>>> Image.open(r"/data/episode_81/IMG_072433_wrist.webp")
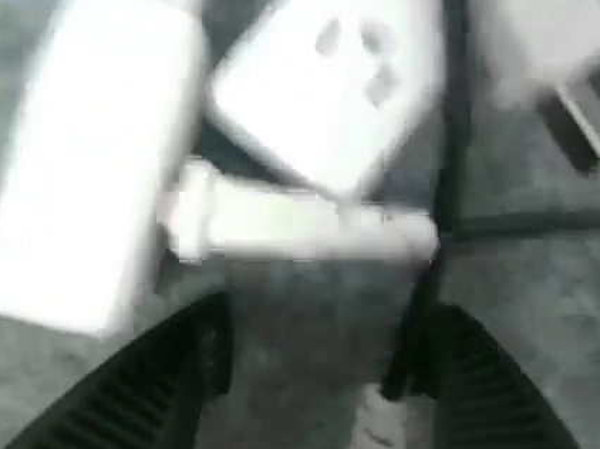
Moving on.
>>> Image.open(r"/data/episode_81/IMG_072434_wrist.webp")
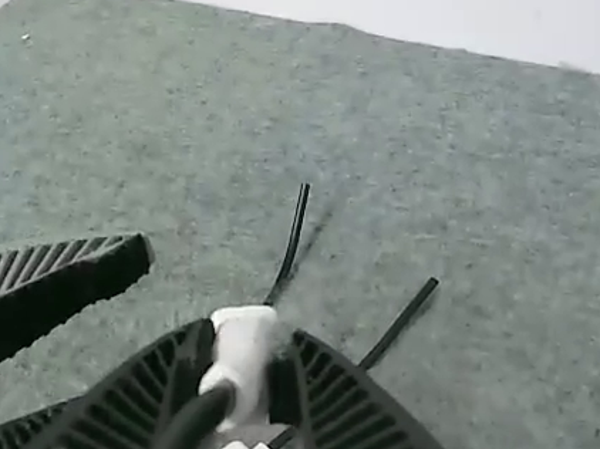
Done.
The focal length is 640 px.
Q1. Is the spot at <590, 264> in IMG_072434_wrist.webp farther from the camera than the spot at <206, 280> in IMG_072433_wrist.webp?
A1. yes

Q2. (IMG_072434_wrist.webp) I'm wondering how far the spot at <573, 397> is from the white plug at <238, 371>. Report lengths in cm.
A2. 25.4

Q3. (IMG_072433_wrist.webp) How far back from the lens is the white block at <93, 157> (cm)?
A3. 8.8

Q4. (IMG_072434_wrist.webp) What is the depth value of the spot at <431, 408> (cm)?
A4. 31.9

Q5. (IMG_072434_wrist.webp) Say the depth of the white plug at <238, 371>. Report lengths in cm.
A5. 11.1

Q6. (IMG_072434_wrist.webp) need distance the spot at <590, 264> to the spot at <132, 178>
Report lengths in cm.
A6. 30.3

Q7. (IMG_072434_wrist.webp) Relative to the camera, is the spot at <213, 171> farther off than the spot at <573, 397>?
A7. yes

